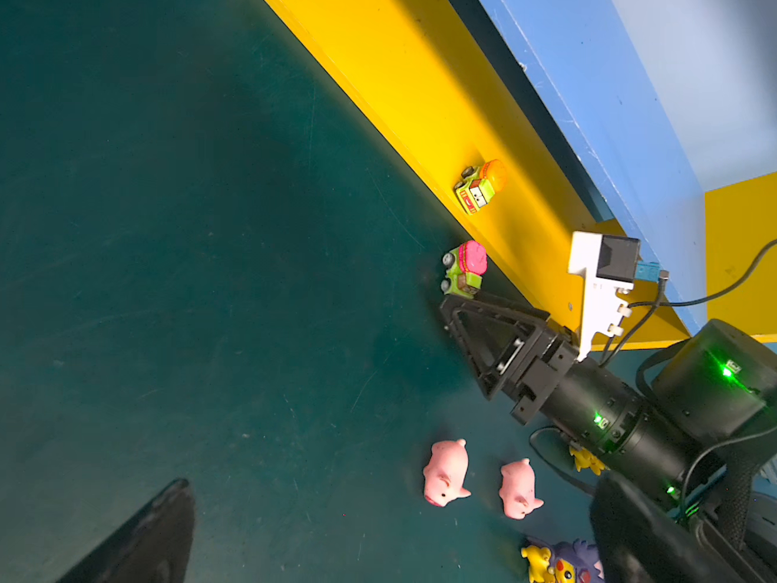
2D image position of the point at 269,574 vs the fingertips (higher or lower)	lower
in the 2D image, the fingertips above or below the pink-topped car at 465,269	below
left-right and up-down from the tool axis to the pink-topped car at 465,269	right by 0.06 meters, then down by 0.08 meters
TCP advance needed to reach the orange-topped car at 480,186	0.29 meters
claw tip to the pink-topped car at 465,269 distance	0.26 meters
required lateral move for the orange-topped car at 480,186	right
